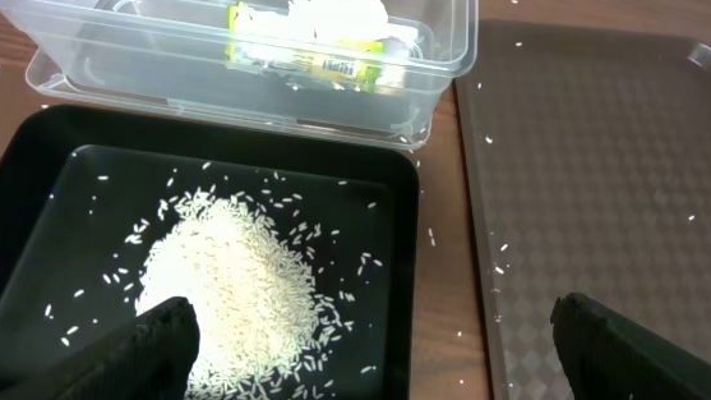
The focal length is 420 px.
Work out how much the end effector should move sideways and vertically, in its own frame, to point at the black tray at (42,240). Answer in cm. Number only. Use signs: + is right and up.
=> [-22.7, -9.5]
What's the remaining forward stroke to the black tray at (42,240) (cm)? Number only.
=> 16.1
